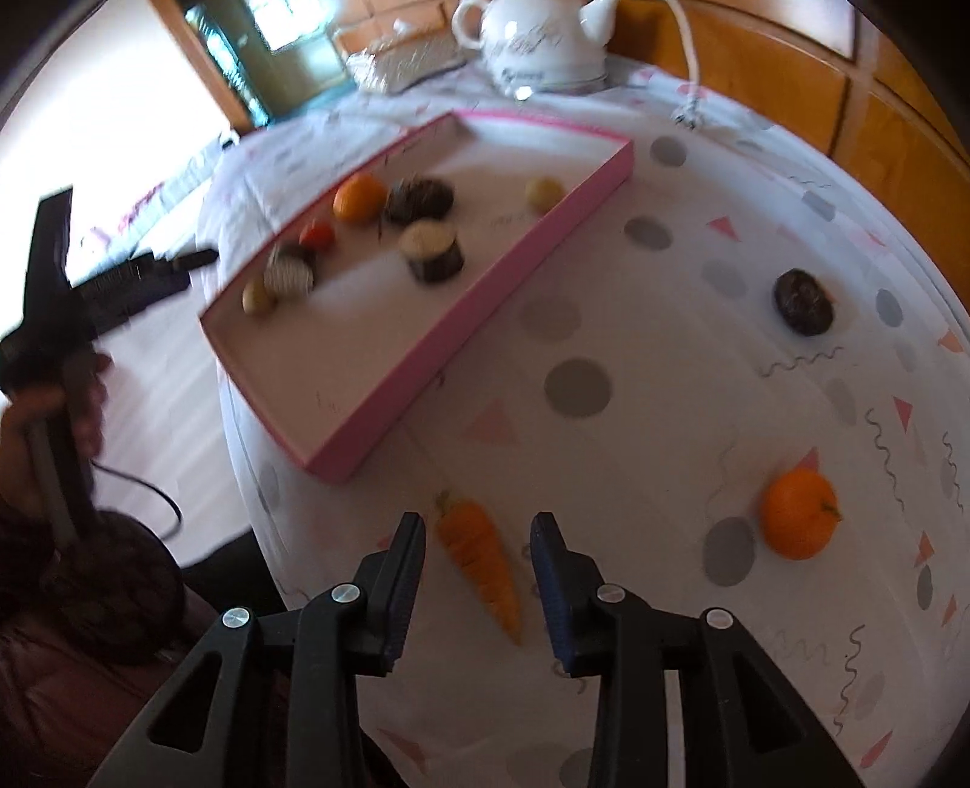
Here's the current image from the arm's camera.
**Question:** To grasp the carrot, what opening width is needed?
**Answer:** Around 19 mm.

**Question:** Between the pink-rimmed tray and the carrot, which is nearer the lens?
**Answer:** The carrot.

